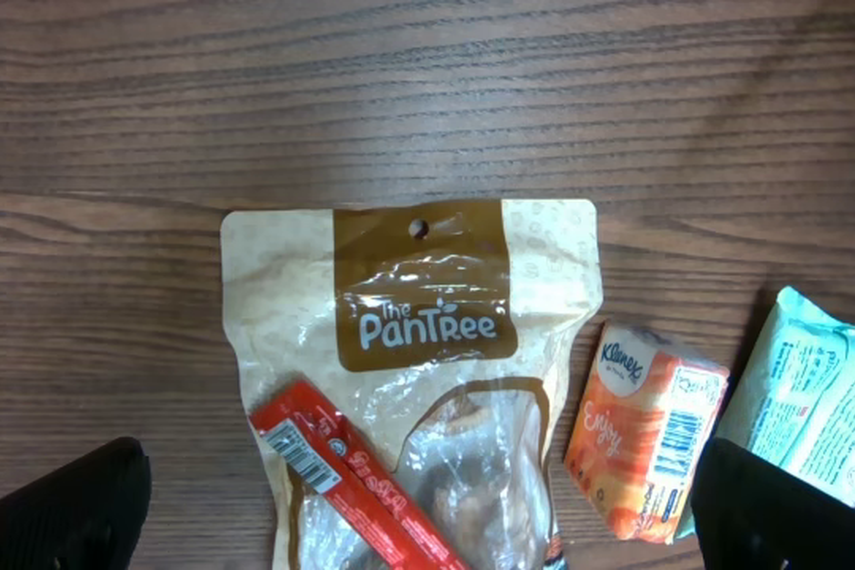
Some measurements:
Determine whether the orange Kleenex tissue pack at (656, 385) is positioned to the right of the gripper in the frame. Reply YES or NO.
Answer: YES
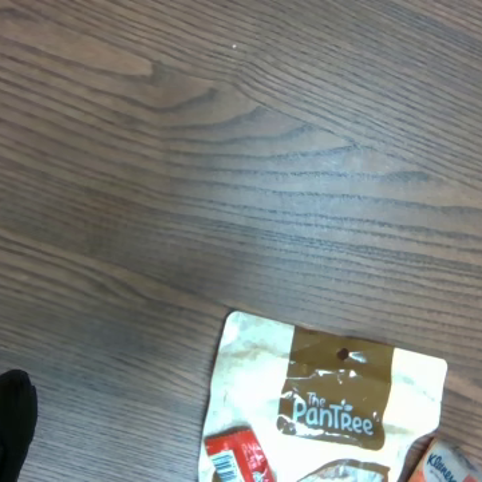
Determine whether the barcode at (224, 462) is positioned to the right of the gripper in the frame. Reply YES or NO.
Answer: NO
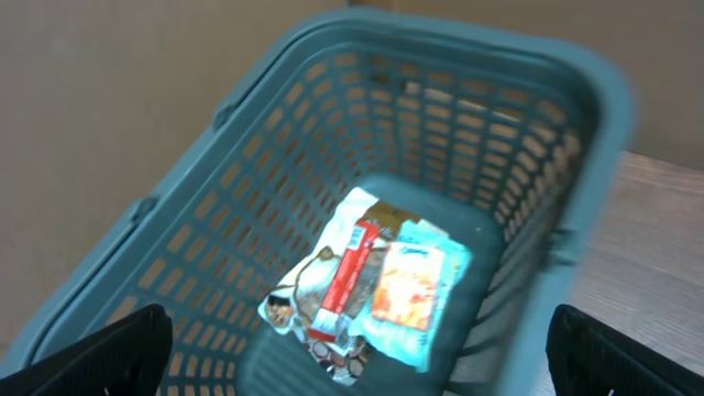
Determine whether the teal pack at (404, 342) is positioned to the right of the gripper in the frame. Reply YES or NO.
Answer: YES
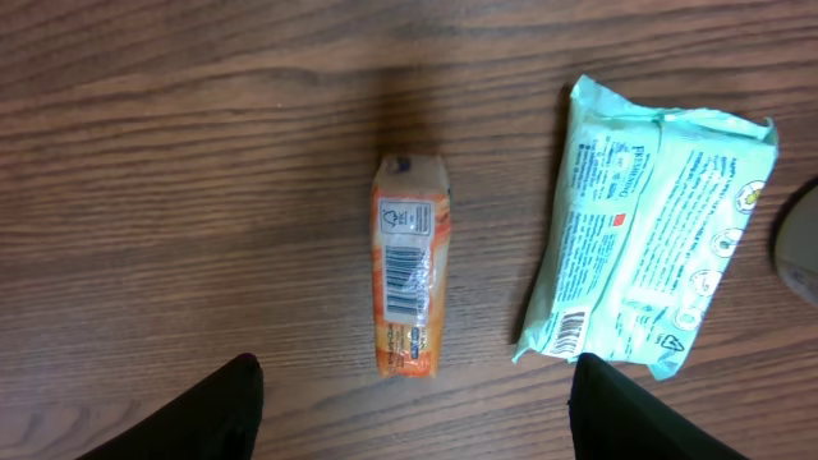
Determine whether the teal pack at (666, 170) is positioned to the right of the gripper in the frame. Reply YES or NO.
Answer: YES
